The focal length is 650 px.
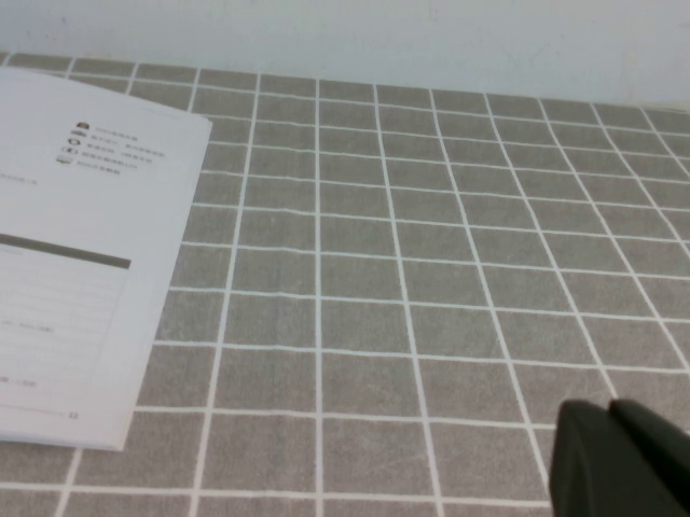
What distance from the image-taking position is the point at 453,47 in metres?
0.536

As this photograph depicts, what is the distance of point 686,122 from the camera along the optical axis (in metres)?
0.584

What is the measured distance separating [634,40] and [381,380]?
0.398 m

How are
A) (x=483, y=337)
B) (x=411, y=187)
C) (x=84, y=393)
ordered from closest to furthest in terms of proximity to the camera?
(x=84, y=393) → (x=483, y=337) → (x=411, y=187)

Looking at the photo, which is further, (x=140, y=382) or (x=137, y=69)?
(x=137, y=69)

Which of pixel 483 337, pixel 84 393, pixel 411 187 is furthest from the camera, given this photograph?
pixel 411 187

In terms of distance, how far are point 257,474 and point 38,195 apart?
206 mm

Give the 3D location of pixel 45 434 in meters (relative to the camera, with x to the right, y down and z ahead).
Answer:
(-0.117, 0.064, 0.260)

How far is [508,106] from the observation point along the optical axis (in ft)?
1.824

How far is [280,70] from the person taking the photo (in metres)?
0.546

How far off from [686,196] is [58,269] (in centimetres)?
43.1

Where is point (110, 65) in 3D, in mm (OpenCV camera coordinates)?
(-183, -164, 520)

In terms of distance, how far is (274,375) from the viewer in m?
0.310

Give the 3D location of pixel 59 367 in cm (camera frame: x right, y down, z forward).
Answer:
(-12.3, 4.1, 28.6)

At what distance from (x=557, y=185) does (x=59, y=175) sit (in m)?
0.332

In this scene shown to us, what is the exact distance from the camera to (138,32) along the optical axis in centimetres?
51.7

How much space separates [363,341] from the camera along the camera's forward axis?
0.334 metres

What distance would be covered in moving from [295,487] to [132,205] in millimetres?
198

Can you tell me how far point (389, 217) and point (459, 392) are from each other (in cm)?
13.8

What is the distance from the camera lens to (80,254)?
0.340 m

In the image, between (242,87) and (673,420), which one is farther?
(242,87)

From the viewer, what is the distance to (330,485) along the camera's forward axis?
272 mm

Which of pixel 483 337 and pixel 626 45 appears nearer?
pixel 483 337
